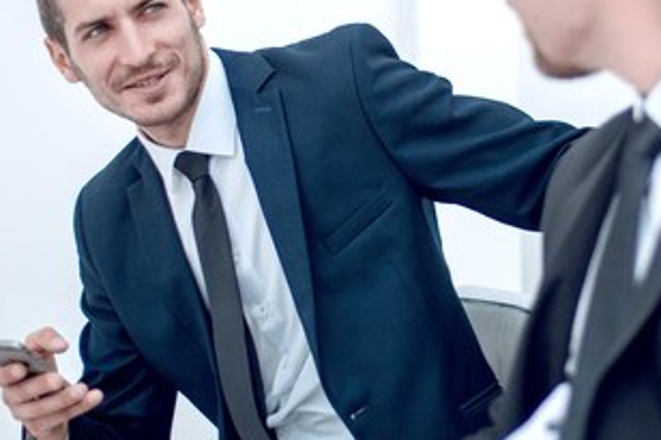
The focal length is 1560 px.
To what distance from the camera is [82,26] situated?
2497 millimetres

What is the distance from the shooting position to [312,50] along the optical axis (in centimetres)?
245

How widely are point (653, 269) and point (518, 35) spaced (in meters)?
2.02

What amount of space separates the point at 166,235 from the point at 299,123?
26cm

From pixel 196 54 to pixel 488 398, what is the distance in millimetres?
703

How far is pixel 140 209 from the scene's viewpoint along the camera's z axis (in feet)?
7.89

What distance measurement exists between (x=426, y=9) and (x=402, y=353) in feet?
3.86

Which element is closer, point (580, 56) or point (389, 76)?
point (580, 56)

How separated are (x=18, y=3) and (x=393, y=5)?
0.79 metres

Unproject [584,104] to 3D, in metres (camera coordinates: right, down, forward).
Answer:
(0.50, -0.23, 3.05)

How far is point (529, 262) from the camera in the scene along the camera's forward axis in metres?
3.27

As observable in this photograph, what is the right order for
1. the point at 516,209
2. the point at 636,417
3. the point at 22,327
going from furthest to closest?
the point at 22,327 → the point at 516,209 → the point at 636,417

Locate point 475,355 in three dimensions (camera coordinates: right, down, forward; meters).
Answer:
(0.21, 0.20, 2.28)

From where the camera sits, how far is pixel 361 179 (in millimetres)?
2333

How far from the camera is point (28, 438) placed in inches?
88.2

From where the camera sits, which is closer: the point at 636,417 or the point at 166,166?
the point at 636,417

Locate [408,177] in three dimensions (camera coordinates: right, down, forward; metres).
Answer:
(0.12, -0.06, 2.35)

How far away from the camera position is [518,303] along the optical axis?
7.54 feet

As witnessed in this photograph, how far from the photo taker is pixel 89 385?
244 cm

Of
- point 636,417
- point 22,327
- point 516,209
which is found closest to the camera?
point 636,417

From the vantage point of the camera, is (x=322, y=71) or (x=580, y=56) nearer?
(x=580, y=56)

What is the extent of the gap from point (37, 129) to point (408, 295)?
41.5 inches

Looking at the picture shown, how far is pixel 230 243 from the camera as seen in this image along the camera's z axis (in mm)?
2323
